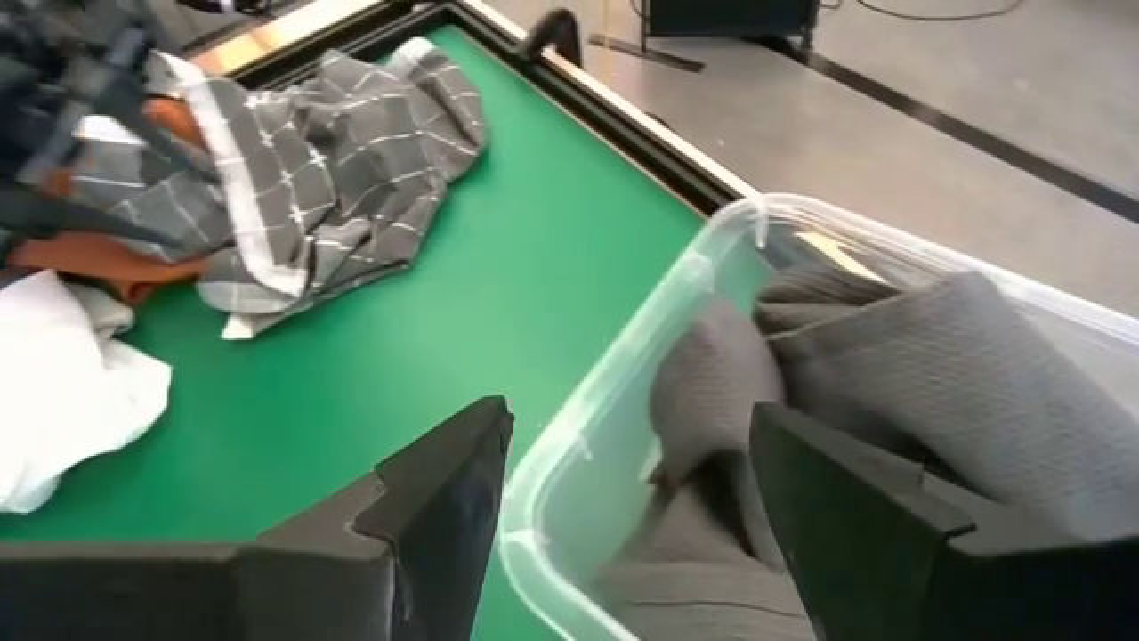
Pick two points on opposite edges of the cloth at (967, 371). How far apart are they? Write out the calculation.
Actual size ≈ 5.5 cm
Edges: (931, 452), (1002, 296)
Apparent size = √((1002 − 931)² + (452 − 296)²) = 171 px
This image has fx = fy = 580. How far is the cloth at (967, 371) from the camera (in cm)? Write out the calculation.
Depth = focal length × actual size / apparent size = 580 × 5.5 / 171 = 18.7 cm
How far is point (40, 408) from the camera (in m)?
0.35
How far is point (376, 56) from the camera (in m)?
0.61
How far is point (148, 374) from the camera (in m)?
0.40
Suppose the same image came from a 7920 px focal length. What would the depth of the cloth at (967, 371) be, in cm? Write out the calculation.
Depth = focal length × actual size / apparent size = 7920 × 5.5 / 171 = 254.7 cm
